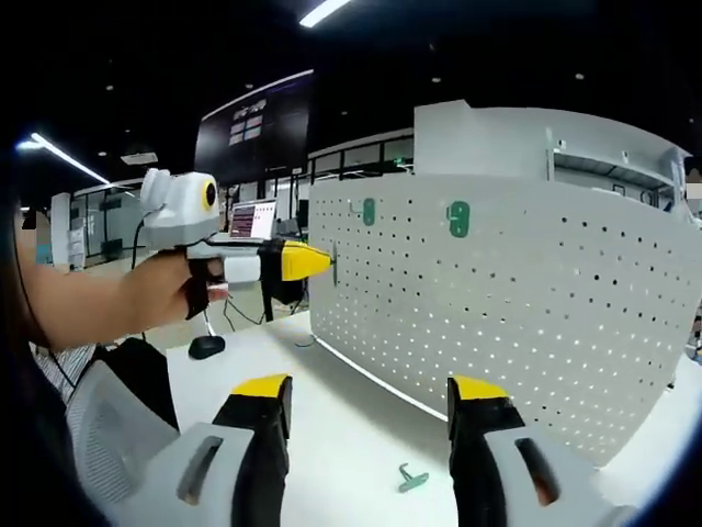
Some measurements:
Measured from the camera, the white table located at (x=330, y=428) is 0.30 metres away.
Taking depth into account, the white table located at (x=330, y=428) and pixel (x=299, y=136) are 0.68 metres apart.
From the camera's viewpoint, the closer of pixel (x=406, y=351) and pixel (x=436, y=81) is pixel (x=406, y=351).
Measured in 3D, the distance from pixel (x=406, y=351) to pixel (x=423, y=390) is 0.08 metres.
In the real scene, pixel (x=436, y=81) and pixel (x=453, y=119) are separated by 0.61 metres, point to point.
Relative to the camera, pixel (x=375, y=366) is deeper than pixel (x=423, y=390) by 0.08 metres.
